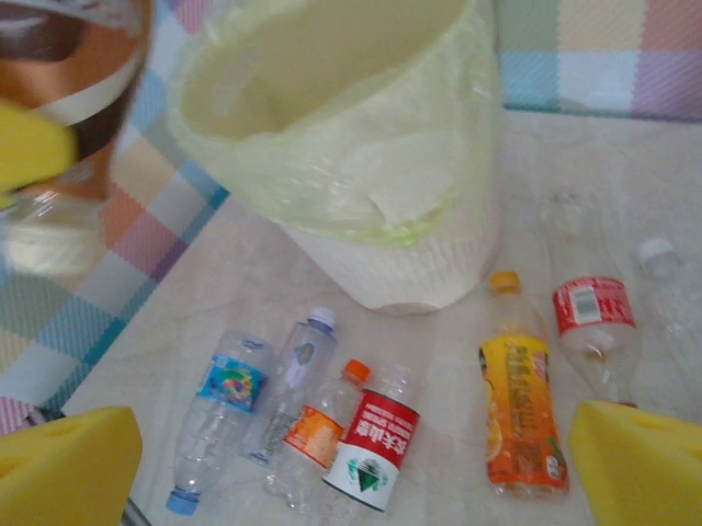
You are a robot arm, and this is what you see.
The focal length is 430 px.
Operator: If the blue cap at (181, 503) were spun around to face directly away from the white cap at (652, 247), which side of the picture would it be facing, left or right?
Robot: left
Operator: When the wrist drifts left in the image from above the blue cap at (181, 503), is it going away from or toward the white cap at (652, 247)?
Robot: away from
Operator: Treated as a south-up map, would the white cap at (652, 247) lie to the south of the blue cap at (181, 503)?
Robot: yes
